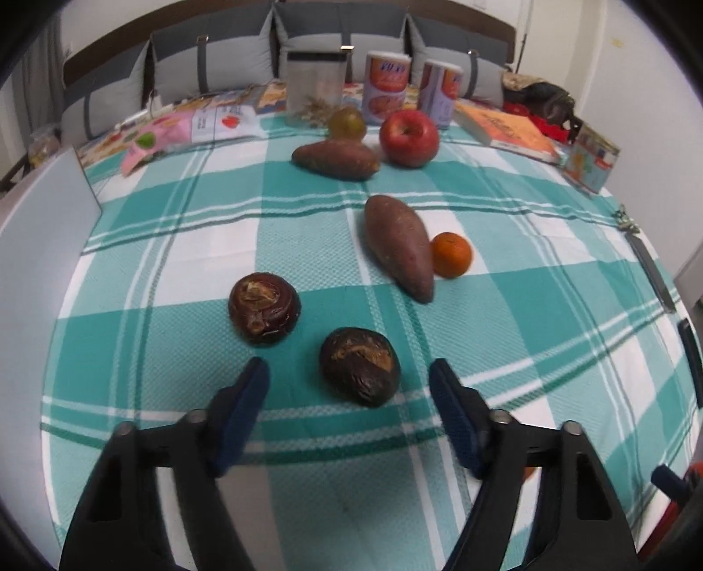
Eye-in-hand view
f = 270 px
Tell me how far into the scene the surface at (x=501, y=232) sits, measured from the camera. Use a full sentence. From the viewpoint of this photo, the surface at (x=501, y=232) is 0.219 m away.
In the actual world, the surface at (x=444, y=275) is how far from the surface at (x=561, y=261)? Use a full sentence. A string stretched from the surface at (x=444, y=275) to the surface at (x=561, y=261) would measure 0.149 m.
Estimate the camera's range to the surface at (x=390, y=507). Use a full sentence. The range from the camera to the surface at (x=390, y=507) is 0.096 m.
the surface at (x=478, y=283) vs the surface at (x=263, y=500), which is further away
Use a full sentence. Depth comparison of the surface at (x=478, y=283) and the surface at (x=263, y=500): the farther is the surface at (x=478, y=283).
